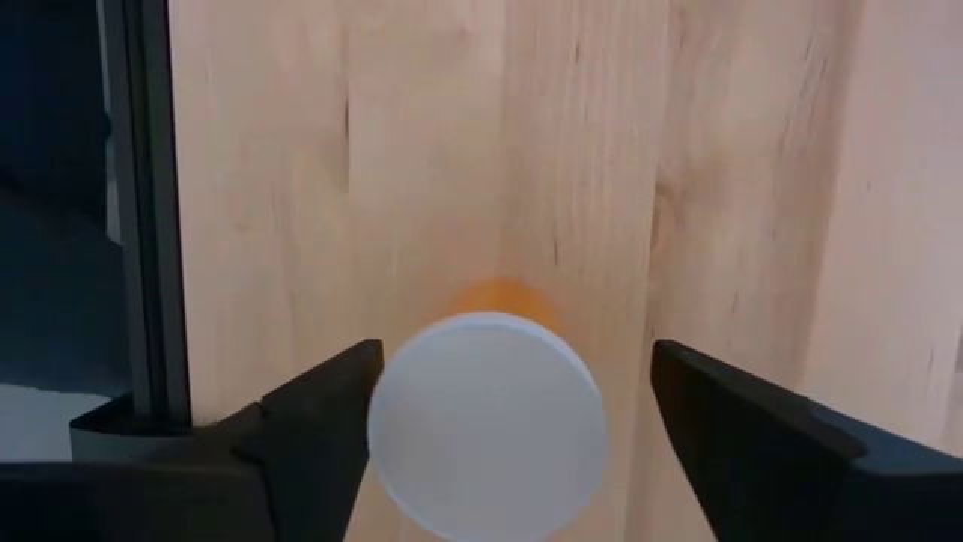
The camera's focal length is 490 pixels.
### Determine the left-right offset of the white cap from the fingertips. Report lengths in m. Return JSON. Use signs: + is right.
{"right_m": -0.009}

